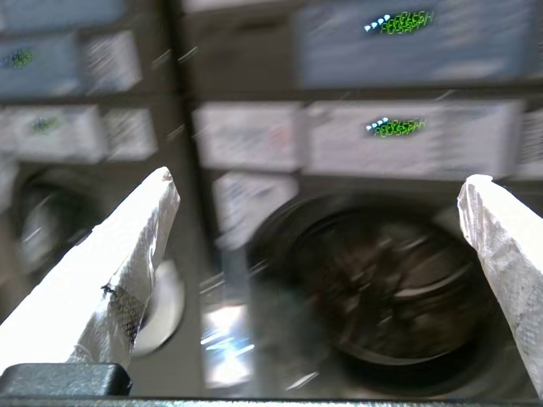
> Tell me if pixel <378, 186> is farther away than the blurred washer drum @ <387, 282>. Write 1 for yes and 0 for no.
0
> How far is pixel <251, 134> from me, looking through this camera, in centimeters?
Close to 56.6 cm.
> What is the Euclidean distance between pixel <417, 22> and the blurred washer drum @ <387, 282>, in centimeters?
roughly 40.8 cm
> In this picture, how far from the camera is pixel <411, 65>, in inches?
It's roughly 17.6 in from the lens.
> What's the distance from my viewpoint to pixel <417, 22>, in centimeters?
42.5 cm.
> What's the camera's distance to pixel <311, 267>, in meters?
The camera is 0.667 m from pixel <311, 267>.
